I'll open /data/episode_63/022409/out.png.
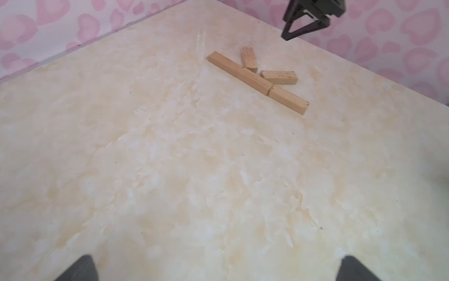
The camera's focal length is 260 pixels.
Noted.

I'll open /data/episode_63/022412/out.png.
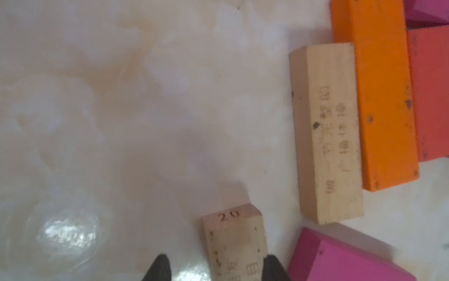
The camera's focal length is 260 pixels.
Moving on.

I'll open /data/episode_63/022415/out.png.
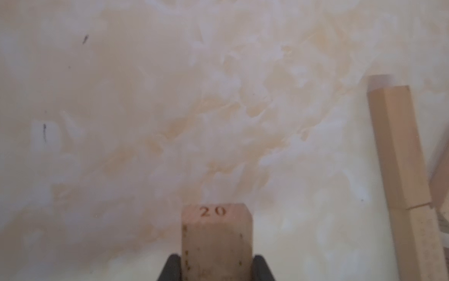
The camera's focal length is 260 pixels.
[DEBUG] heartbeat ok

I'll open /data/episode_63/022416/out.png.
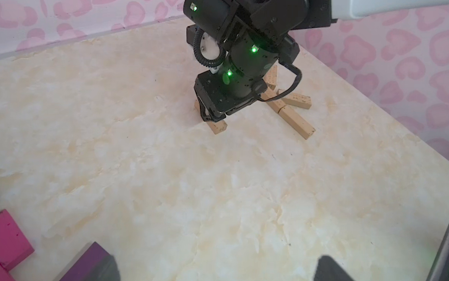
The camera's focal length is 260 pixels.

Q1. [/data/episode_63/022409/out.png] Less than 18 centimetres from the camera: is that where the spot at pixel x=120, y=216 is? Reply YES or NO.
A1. NO.

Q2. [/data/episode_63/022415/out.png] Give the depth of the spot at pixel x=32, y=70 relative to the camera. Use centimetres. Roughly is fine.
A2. 12 centimetres.

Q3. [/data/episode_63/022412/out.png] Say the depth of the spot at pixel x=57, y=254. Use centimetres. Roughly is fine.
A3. 11 centimetres from the camera.

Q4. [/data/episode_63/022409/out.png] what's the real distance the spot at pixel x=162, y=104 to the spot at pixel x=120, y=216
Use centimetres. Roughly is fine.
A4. The distance is about 20 centimetres.

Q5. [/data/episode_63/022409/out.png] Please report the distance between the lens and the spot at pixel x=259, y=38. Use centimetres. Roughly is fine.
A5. 65 centimetres or so.

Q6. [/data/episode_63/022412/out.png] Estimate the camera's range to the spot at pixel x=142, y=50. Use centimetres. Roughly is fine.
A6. It's 11 centimetres away.

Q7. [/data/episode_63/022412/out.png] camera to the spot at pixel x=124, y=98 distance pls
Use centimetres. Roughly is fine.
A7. It's 11 centimetres away.

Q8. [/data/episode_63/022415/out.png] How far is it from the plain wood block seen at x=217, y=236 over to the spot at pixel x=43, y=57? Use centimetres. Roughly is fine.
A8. About 12 centimetres.

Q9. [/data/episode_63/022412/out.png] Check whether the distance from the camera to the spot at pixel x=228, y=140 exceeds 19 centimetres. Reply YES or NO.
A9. NO.

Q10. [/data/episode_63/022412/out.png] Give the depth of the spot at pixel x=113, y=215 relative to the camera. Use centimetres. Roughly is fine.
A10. Estimated at 11 centimetres.

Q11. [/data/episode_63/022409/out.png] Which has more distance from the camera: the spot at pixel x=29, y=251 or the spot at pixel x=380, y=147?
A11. It's the spot at pixel x=380, y=147.

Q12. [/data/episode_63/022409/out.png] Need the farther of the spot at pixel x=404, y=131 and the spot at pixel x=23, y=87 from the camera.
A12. The farther one is the spot at pixel x=404, y=131.

